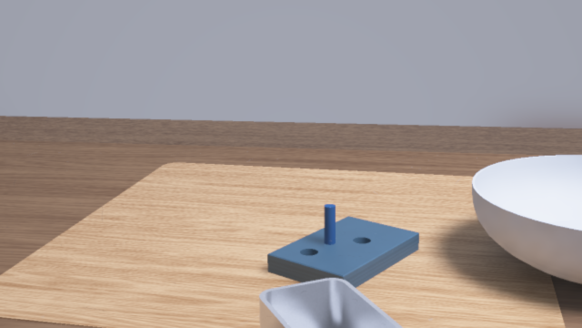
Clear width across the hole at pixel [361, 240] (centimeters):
1.0cm
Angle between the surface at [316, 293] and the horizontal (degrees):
90 deg
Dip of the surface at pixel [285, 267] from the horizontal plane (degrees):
90 deg
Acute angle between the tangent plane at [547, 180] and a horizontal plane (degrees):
68 deg
